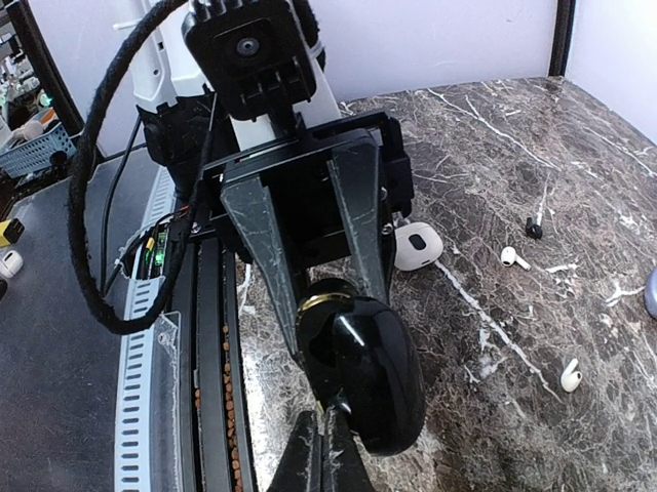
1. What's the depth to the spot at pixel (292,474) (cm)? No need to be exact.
~6 centimetres.
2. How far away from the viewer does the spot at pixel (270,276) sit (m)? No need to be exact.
~0.12 metres.
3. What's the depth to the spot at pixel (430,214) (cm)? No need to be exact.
~37 centimetres.
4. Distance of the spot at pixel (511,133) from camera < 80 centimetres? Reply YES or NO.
YES.
